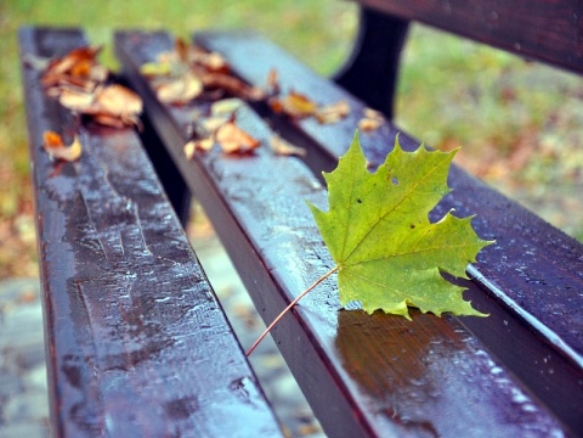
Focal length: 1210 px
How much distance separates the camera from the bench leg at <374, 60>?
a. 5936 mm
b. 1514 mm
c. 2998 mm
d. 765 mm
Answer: b
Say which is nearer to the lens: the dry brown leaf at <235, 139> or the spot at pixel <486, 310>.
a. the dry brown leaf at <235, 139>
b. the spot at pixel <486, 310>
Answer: b
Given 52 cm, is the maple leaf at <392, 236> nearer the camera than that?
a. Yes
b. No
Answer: b
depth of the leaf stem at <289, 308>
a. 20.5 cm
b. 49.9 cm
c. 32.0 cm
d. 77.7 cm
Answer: d
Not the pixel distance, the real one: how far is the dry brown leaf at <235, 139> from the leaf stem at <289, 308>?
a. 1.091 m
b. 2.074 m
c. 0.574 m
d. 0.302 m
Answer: d
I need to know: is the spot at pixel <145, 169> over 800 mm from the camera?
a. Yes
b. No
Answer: a
